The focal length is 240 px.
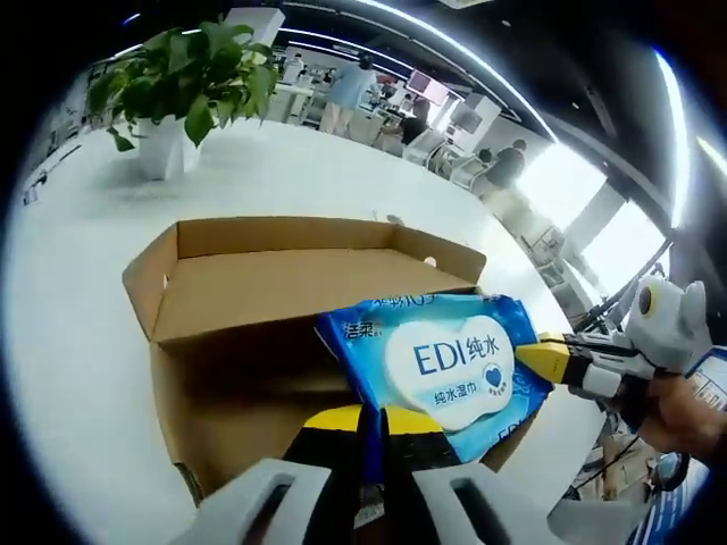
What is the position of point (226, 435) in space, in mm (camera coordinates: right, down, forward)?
(-113, 110, 135)

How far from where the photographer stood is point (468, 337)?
5.95 inches

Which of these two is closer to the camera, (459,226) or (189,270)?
(189,270)

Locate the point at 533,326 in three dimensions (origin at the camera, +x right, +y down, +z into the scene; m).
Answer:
(0.133, 0.028, 0.166)

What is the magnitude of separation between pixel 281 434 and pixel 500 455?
17.7cm

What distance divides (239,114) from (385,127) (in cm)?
262.2

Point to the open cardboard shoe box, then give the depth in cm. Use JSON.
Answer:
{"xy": [283, 284], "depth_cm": 17.5}

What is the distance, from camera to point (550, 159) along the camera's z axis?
10.196 ft

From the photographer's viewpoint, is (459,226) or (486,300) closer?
(486,300)

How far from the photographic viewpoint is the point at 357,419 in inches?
3.54

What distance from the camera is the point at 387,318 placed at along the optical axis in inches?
5.25

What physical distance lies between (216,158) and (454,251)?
0.488 meters

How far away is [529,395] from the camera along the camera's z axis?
141 millimetres

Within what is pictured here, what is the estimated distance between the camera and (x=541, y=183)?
3.359 metres

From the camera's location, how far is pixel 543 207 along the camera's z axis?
3.369m

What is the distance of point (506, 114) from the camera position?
3.619 metres

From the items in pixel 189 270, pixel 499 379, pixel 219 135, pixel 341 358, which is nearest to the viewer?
pixel 341 358

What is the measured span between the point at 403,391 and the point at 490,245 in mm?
657
